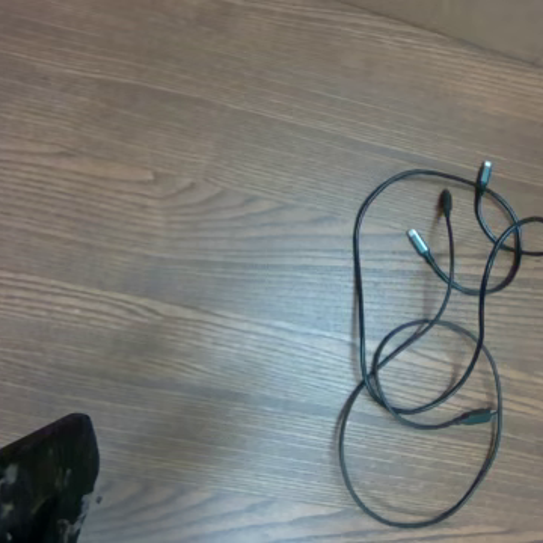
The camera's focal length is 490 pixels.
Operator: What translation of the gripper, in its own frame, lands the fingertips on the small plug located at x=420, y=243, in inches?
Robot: Right 3.3 inches, down 5.3 inches, forward 16.5 inches
